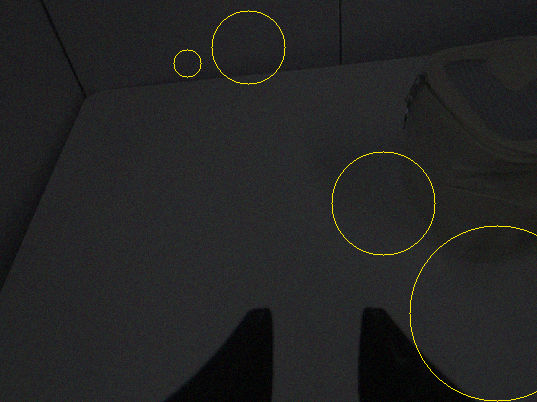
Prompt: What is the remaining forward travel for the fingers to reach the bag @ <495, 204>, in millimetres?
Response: Around 265 mm

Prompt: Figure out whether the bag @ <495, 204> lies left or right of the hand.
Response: Right

